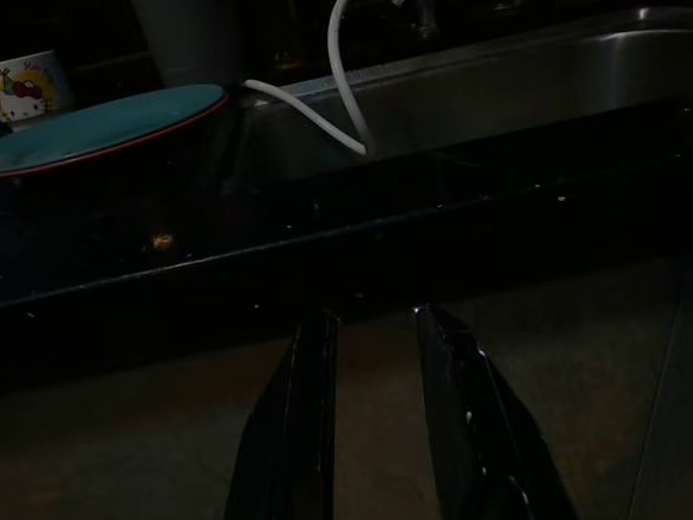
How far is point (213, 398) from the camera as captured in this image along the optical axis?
0.910 ft

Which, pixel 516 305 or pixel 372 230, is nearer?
pixel 372 230

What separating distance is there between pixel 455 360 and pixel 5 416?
0.957 ft

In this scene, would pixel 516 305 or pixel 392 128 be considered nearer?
pixel 516 305

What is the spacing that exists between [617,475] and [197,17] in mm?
609

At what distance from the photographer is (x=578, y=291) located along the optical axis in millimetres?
262

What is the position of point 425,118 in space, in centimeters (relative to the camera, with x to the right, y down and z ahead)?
(10.6, -18.9, 64.9)

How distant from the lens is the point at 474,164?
23.8cm

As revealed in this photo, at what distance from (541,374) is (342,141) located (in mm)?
375

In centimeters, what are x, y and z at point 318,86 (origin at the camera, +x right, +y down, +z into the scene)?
(-3.6, -22.3, 62.4)

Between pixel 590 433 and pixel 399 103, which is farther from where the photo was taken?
pixel 399 103

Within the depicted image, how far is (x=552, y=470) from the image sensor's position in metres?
0.067

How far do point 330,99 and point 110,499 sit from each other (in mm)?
491

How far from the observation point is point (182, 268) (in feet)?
0.674

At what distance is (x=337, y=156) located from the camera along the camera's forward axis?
1.986 feet

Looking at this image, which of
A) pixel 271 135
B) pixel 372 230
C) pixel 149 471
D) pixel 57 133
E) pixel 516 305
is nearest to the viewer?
pixel 372 230

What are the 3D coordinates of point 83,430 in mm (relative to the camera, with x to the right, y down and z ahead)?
(-155, 100, 283)

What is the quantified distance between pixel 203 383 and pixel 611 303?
0.757ft

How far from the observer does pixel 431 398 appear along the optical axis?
0.097 m

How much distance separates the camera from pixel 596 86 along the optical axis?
62.9cm

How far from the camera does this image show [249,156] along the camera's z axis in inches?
19.73

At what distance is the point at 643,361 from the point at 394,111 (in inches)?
17.53

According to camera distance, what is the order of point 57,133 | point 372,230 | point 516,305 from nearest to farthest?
point 372,230, point 516,305, point 57,133
